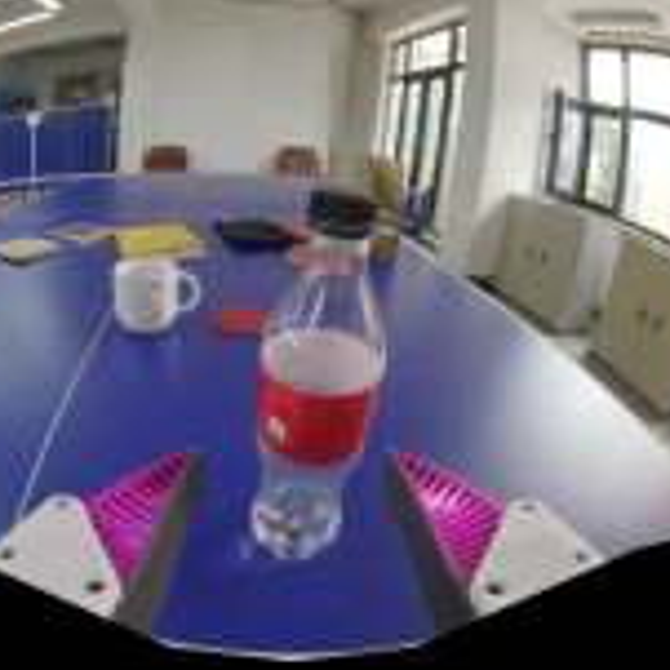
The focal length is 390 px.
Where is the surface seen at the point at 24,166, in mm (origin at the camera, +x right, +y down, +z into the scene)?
(-5109, -2759, 4407)

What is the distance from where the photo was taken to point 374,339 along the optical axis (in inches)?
7.26

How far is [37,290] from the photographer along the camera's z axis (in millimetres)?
558

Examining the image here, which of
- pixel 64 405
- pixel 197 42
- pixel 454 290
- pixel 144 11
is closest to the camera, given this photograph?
pixel 64 405

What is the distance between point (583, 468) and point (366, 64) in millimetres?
7055

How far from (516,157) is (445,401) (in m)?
3.32

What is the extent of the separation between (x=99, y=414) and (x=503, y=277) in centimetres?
352.9

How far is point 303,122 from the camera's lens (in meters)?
5.83

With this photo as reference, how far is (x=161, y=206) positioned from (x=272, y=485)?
1351mm

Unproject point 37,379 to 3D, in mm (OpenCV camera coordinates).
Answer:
(-347, 60, 357)

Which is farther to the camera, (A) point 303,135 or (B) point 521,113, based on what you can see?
(A) point 303,135

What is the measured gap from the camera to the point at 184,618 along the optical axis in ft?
0.60

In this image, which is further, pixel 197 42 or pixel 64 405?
pixel 197 42

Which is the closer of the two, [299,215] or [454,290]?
[454,290]

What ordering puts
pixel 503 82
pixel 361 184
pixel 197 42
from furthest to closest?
pixel 197 42
pixel 503 82
pixel 361 184

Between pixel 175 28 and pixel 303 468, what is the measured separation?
6.88m

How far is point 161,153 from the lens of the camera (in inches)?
197.19

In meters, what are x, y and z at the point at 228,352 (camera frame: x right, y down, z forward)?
(-0.137, 0.024, 0.490)

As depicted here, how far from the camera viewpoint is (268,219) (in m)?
1.24

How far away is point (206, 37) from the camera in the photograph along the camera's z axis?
458.9 centimetres

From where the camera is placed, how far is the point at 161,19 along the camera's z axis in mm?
4157

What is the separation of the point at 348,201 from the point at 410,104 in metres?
5.93

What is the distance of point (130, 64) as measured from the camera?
13.695ft
